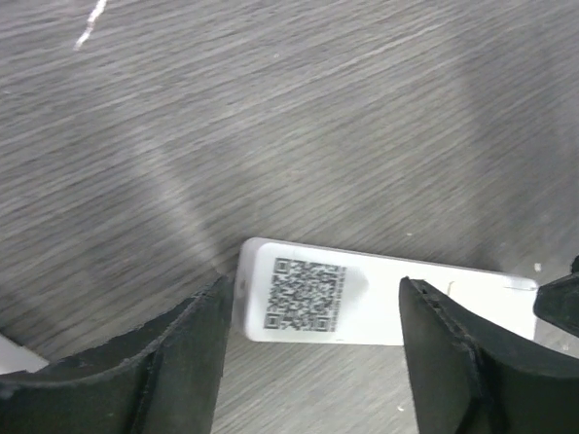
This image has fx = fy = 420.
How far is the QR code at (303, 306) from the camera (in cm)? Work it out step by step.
Physical size ≈ 2.6 cm
Edge pixels: (300, 330), (310, 262)
Apparent size = √((310 - 300)² + (330 - 262)²) = 69 px
Depth = focal length · physical size / apparent size = 420 · 2.6 / 69 = 15.8 cm
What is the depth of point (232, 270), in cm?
16.0
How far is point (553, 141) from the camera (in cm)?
23.8
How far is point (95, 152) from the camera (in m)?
0.136
